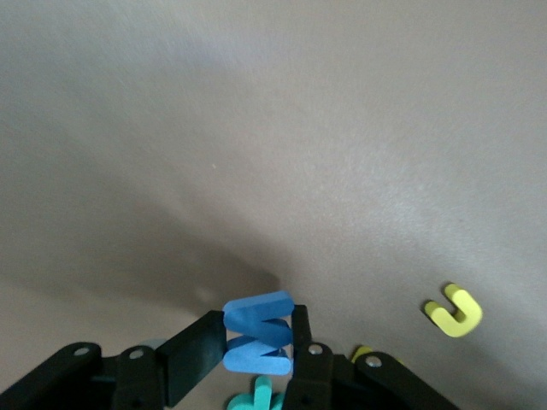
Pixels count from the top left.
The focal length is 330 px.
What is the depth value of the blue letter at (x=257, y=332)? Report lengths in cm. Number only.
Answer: 14.3
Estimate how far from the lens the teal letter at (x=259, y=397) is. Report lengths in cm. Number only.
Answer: 17.6
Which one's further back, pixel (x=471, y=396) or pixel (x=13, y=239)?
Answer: pixel (x=471, y=396)
